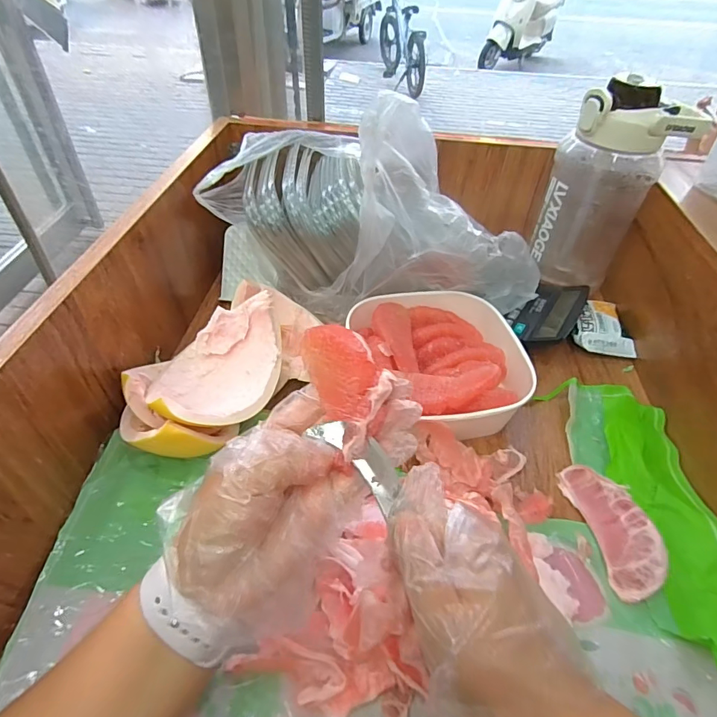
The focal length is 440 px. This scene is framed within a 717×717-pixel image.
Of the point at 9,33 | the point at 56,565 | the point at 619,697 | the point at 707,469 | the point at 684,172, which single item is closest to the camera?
the point at 619,697

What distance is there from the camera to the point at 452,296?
485 millimetres

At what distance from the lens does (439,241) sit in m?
0.40

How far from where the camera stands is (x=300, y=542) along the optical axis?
0.734 feet

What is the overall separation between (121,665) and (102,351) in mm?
223

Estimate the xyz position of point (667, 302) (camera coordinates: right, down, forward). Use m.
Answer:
(0.314, -0.058, 0.451)

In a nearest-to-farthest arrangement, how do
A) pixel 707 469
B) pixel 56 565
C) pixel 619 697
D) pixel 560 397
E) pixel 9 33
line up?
1. pixel 619 697
2. pixel 56 565
3. pixel 707 469
4. pixel 560 397
5. pixel 9 33

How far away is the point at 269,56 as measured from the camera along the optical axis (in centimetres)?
65.2

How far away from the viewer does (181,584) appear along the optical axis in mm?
207

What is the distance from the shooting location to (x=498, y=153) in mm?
546

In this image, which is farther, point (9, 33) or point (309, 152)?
point (9, 33)

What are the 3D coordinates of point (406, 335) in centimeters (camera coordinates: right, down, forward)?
(4.8, -2.3, 44.0)

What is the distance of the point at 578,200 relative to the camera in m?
0.51

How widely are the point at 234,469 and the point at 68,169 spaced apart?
2.49m

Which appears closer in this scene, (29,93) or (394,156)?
(394,156)

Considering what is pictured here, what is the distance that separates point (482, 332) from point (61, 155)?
2.37 meters

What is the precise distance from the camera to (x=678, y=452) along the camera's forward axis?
0.41m

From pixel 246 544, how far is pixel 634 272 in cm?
52.0

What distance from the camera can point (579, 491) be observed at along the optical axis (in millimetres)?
377

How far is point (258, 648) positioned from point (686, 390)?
1.379ft

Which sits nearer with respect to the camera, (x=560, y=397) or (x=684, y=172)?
(x=560, y=397)

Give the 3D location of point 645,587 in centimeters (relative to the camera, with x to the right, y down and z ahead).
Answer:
(20.5, 16.3, 32.2)

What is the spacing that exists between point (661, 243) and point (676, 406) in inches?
6.85
